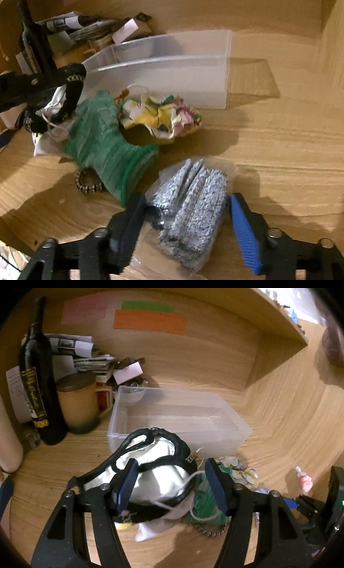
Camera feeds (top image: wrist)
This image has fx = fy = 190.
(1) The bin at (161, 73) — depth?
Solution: 21.3 cm
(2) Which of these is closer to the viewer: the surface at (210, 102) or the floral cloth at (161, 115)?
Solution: the floral cloth at (161, 115)
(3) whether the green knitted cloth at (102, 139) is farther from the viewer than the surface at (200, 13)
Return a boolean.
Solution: false
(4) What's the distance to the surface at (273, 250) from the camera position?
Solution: 5.9 cm
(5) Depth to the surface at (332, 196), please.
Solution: 11.3 cm
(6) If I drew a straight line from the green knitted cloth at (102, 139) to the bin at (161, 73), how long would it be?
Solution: 10.8 cm
